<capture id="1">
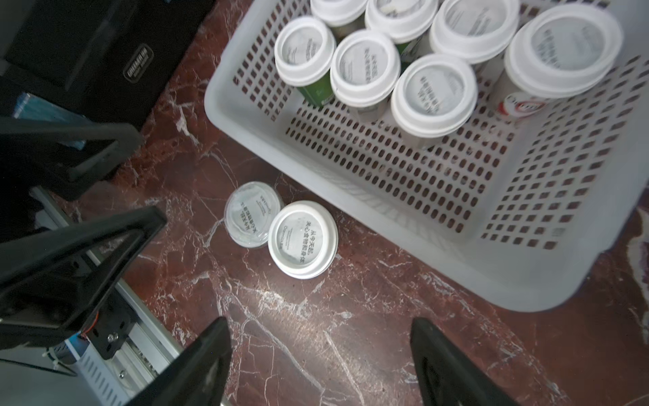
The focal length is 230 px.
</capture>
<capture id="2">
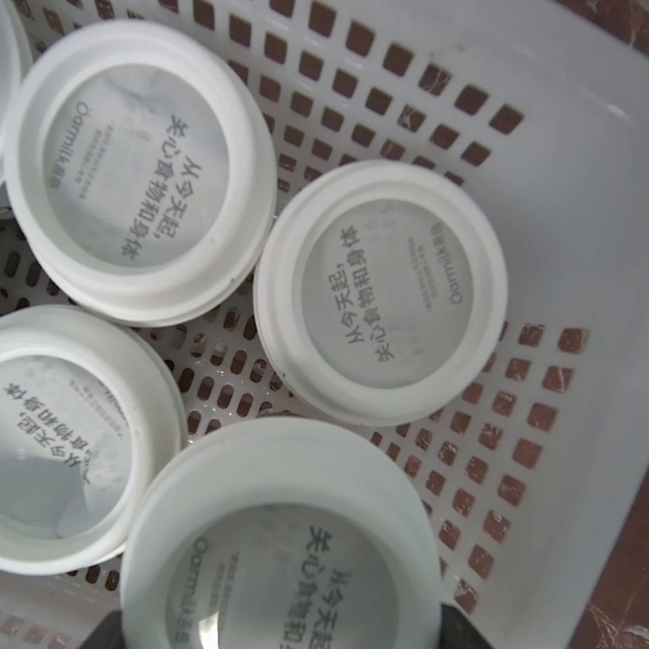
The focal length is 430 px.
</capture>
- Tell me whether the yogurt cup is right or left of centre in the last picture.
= left
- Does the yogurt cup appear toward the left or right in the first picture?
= right
